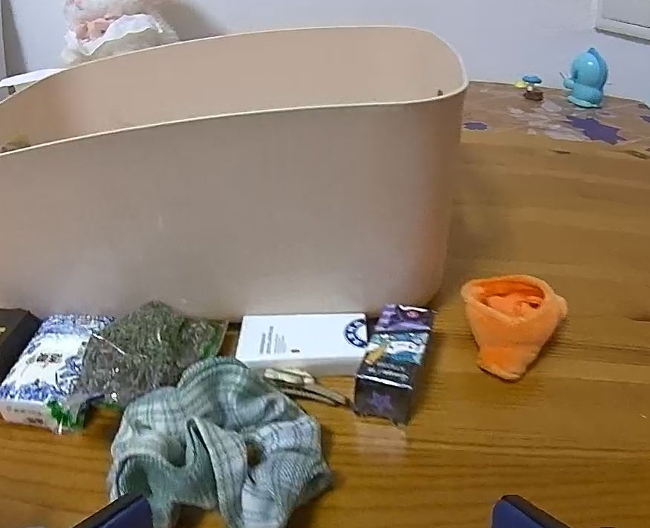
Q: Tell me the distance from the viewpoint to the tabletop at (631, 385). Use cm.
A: The tabletop at (631, 385) sits about 23.5 cm away.
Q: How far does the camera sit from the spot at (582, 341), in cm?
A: Estimated at 26.3 cm.
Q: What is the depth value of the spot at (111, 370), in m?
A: Around 0.232 m.
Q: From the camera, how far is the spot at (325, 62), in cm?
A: 39.1 cm, roughly.
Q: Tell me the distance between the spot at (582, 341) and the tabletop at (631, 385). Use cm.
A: I'd say 3.6 cm.
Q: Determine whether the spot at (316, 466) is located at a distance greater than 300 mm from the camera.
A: no
